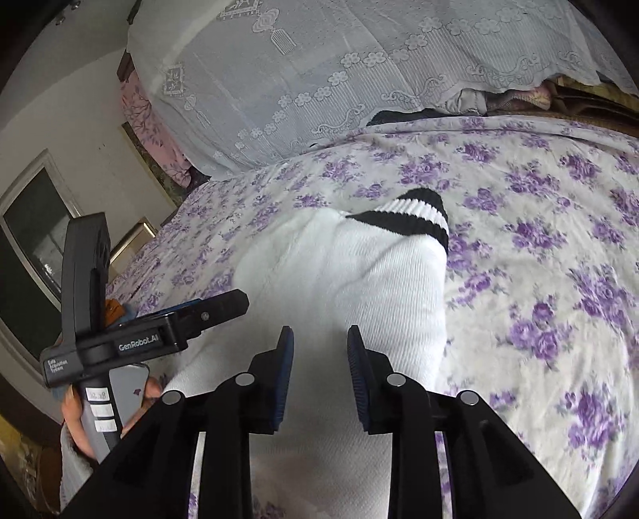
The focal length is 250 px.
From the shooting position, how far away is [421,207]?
7.73 inches

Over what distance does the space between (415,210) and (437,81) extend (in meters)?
0.419

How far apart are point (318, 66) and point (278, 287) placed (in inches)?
23.45

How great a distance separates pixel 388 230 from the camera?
0.187 meters

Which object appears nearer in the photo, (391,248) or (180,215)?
(391,248)

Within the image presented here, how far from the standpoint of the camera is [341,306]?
152 mm

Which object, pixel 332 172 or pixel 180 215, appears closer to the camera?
pixel 332 172

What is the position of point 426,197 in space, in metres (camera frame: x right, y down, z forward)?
(0.097, -0.070, 0.208)

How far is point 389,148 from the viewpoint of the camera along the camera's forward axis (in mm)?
386

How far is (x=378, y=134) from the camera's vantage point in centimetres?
43.6

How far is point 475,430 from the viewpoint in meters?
0.048

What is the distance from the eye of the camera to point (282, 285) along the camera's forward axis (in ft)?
0.610

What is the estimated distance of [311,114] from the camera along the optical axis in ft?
1.906

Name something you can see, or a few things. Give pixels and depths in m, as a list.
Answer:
- black-striped cuff [410, 218]: 0.190 m

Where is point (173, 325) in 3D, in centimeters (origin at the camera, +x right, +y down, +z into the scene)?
(-7.3, 2.6, 10.3)

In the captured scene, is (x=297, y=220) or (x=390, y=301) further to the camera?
(x=297, y=220)

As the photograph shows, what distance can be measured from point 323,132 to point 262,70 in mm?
271

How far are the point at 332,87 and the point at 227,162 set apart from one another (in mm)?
559
